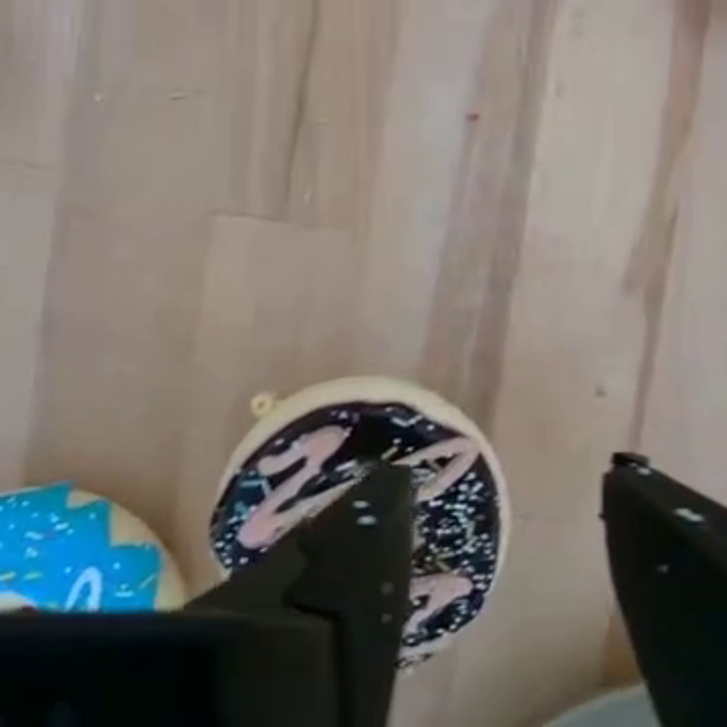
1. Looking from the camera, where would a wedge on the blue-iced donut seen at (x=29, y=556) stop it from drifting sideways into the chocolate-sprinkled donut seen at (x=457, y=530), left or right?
Right.
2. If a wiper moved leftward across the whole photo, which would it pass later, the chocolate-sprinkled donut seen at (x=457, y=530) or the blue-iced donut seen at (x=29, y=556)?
The blue-iced donut.
